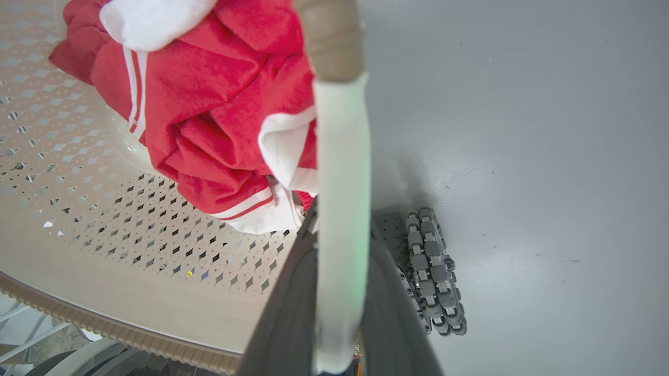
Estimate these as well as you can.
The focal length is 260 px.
> Is the spot at pixel [459, 99] or the spot at pixel [177, 206] the nearer one?
Comparing how far the spot at pixel [459, 99] and the spot at pixel [177, 206] are from the camera, the nearer is the spot at pixel [177, 206].
> How far from the camera would you say the spot at pixel [244, 114] is (centimetres)?
In camera coordinates, the spot at pixel [244, 114] has a depth of 16.2 centimeters.
> What's the distance to the spot at pixel [240, 88] from the camera position (centimetres)?
The spot at pixel [240, 88] appears at a camera distance of 15.7 centimeters.
> Distance between the spot at pixel [244, 114] and the spot at pixel [205, 148] please
(in centimetres)
The estimated distance from the spot at pixel [205, 148] to the spot at pixel [244, 114] is 3.6 centimeters.
> Measured from the camera, is the spot at pixel [393, 91] farther than the spot at pixel [205, 148]? Yes or no?
yes
